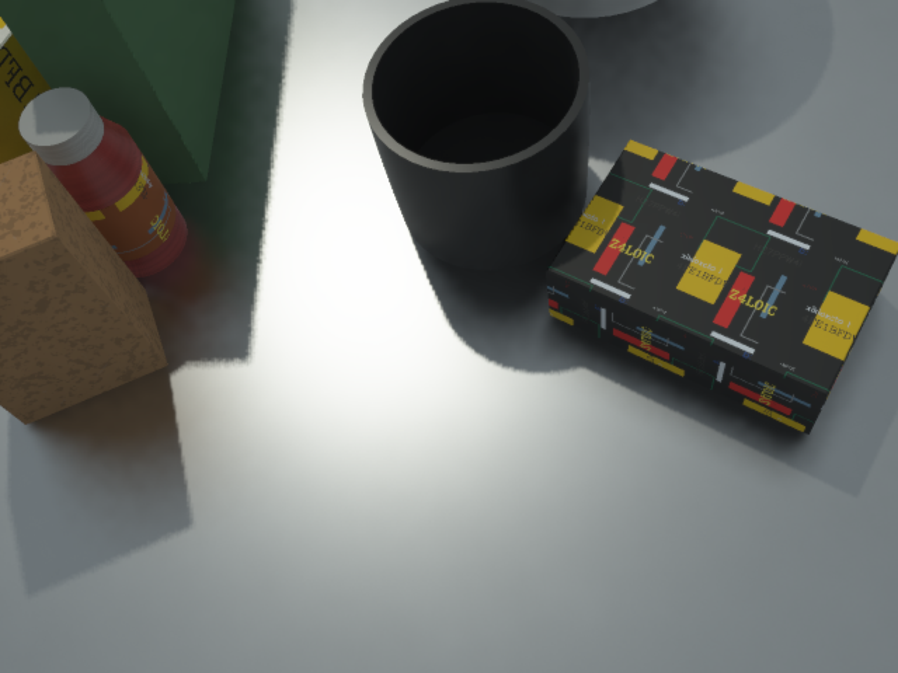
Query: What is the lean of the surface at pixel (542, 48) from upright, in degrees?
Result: 1
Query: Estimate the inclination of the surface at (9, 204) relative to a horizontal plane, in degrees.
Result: 0
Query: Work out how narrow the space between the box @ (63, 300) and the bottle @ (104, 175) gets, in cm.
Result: 0.8
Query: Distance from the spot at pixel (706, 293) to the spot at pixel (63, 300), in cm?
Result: 24.9
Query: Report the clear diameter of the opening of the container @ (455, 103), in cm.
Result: 8.4
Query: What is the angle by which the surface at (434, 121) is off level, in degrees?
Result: 87
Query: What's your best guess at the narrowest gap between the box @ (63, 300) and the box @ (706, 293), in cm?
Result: 17.2
